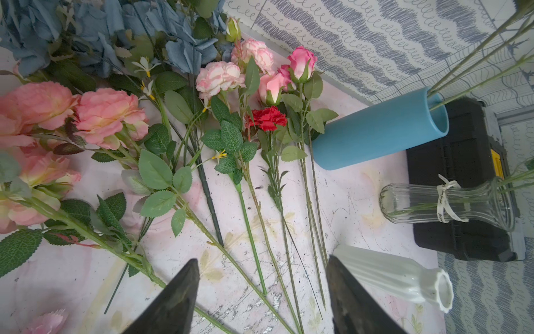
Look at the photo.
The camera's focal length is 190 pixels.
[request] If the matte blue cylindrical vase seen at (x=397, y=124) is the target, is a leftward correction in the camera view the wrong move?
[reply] yes
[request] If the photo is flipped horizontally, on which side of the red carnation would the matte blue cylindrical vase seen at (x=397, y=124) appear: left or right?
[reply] left
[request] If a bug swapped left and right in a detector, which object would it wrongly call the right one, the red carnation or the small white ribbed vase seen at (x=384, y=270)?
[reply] the red carnation
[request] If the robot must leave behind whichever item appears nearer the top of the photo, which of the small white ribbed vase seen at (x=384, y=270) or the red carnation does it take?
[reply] the small white ribbed vase
